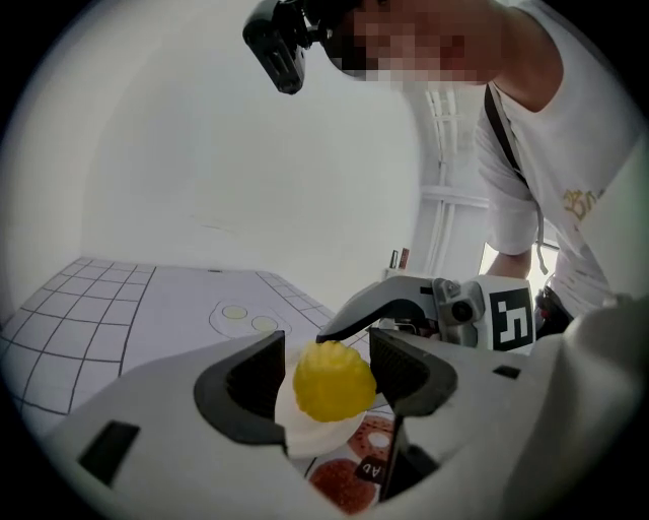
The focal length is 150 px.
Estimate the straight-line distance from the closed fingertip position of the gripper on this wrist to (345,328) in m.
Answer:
0.007

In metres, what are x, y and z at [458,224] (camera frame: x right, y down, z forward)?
(2.020, -0.530, 1.876)

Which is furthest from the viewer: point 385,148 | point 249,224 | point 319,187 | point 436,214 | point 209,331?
point 436,214

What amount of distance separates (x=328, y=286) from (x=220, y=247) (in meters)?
0.542

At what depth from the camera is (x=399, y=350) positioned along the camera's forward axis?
62mm

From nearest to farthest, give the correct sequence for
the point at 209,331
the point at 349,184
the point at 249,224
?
the point at 209,331 < the point at 249,224 < the point at 349,184

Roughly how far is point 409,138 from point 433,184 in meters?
1.127

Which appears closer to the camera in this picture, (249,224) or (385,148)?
(249,224)

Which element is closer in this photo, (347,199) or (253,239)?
(253,239)

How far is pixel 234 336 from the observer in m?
0.189

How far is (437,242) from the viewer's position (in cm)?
203.8

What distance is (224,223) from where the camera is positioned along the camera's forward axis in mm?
376

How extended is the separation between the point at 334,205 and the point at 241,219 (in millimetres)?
404

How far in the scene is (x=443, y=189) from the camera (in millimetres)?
1838

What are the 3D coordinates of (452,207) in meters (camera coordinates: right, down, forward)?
(1.917, -0.790, 1.868)

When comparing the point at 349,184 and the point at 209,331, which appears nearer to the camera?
the point at 209,331

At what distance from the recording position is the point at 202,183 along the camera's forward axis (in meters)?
0.304

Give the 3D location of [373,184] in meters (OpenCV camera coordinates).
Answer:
(0.290, -0.462, 0.861)

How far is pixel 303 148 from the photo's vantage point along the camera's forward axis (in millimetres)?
478

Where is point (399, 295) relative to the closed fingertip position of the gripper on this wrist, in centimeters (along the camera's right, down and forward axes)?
(5.2, -2.4, 0.9)

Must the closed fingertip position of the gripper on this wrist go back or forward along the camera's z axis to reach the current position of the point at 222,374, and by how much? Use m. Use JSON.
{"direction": "back", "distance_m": 0.069}

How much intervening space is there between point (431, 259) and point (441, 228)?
513mm

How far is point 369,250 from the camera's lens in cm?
102.3

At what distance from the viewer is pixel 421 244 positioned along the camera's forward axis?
2.148 meters

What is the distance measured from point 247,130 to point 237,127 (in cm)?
3.1

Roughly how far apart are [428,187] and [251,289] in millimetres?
2619

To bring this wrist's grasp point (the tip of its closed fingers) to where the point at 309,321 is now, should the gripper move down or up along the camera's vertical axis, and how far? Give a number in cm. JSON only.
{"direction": "down", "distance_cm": 7.0}
